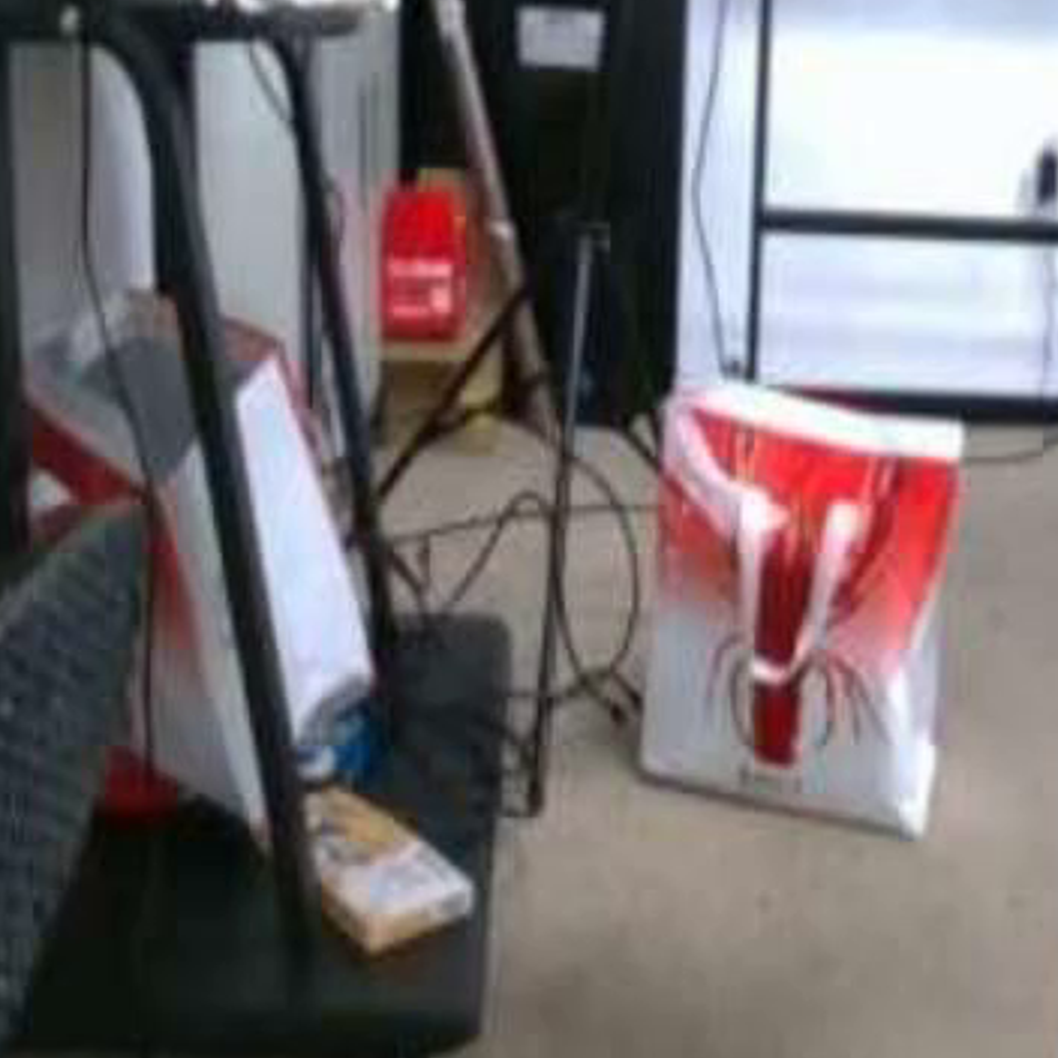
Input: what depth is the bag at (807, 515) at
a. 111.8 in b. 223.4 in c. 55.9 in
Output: c
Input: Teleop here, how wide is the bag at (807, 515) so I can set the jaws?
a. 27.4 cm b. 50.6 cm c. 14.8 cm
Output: a
